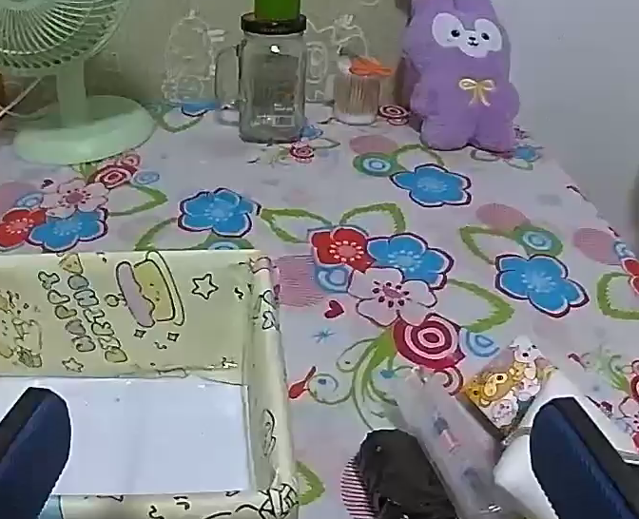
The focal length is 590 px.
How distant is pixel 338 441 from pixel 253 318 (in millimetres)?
98

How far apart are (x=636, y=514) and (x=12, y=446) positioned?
9.9 cm

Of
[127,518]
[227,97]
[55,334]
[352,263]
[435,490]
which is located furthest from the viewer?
[227,97]

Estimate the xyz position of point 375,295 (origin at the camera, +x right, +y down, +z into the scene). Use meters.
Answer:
(0.042, 0.027, 0.444)

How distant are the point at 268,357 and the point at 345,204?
32.3 centimetres

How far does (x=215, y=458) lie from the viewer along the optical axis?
306 mm

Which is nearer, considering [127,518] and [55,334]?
[127,518]

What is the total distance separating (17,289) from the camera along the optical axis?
29.5 cm

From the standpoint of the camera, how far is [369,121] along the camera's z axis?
2.388 feet

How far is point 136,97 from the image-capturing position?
2.475ft

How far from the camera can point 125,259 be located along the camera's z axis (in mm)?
299

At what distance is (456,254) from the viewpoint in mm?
496

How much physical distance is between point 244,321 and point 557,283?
283 millimetres

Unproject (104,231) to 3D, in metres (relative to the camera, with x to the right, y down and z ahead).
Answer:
(-0.191, -0.024, 0.496)

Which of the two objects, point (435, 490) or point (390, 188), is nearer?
point (435, 490)

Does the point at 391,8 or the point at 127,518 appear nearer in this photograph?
the point at 127,518

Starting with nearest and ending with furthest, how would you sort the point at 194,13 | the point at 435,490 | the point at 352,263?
1. the point at 435,490
2. the point at 352,263
3. the point at 194,13

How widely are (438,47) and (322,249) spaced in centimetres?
32.6

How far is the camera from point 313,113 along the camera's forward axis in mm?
743

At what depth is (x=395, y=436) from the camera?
0.989 ft

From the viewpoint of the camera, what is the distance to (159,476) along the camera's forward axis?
292 millimetres

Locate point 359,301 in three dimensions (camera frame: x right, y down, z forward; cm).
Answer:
(3.0, 3.2, 43.8)

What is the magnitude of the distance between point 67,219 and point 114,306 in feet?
0.788
